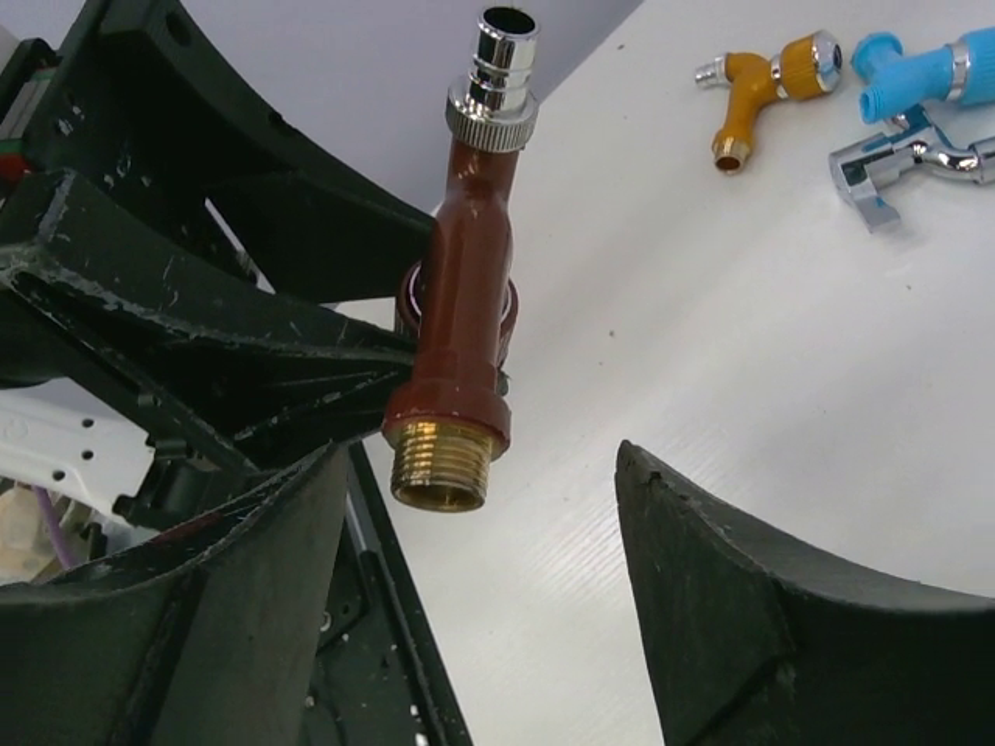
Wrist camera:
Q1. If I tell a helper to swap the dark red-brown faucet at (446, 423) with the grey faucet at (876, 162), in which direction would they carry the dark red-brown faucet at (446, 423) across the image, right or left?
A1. right

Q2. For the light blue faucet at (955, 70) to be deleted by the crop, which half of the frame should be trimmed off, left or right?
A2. right

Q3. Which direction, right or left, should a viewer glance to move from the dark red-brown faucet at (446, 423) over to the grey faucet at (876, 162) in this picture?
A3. right

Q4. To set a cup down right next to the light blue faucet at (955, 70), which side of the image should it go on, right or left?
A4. right

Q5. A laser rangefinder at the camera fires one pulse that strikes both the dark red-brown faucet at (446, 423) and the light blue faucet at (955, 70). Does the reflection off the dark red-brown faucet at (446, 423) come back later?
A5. no

